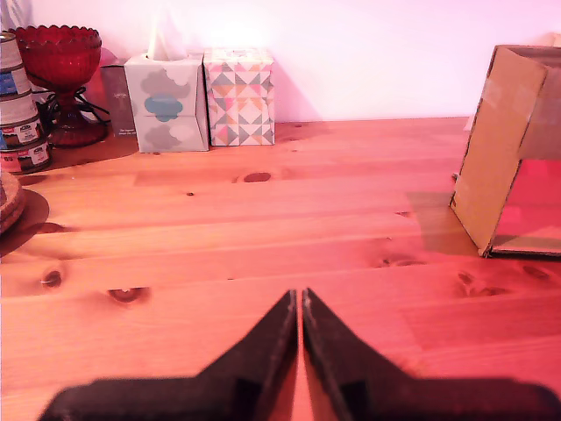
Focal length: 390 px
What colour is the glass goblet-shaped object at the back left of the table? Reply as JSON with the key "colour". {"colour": "red"}
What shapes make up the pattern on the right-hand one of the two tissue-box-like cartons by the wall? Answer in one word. Triangles
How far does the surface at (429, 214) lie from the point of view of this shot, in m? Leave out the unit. 0.439
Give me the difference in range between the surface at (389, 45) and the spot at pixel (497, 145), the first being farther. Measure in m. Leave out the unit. 0.323
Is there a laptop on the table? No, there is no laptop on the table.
